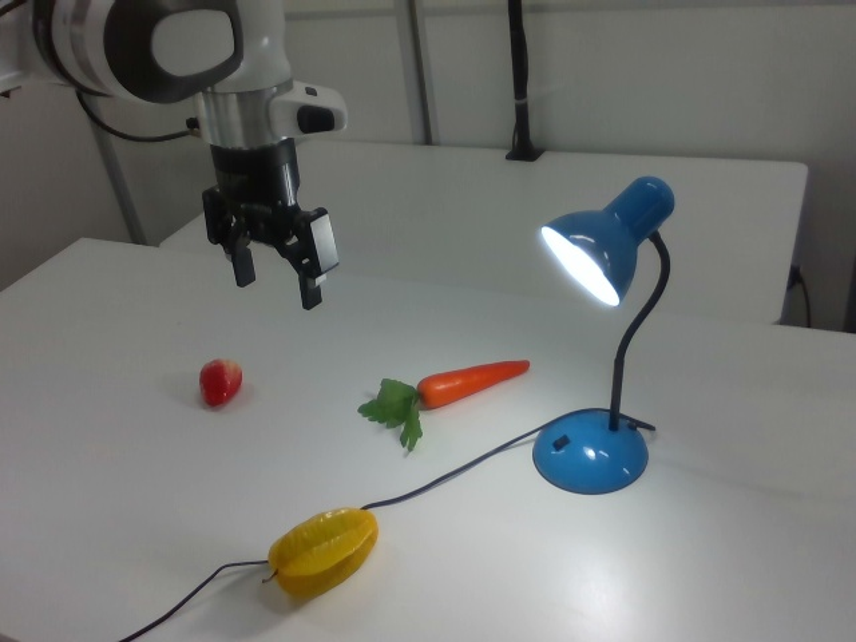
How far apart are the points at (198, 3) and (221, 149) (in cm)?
15.7
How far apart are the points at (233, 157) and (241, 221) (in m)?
0.078
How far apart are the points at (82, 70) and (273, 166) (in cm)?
17.1
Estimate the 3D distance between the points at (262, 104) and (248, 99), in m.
0.013
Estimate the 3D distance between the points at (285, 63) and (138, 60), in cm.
14.5
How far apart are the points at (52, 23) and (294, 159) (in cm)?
22.1
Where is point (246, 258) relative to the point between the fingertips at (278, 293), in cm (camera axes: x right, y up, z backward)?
-3.5, 3.6, -1.0
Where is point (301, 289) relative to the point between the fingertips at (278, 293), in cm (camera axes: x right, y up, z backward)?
3.0, 0.2, 4.3
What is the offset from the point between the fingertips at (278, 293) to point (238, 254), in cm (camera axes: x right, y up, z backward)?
-4.1, 3.9, 0.0
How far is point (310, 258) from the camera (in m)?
0.749
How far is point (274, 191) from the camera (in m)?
0.730
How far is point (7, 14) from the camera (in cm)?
61.7
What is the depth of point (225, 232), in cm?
82.7
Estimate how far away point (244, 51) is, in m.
0.652
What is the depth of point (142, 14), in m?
0.572
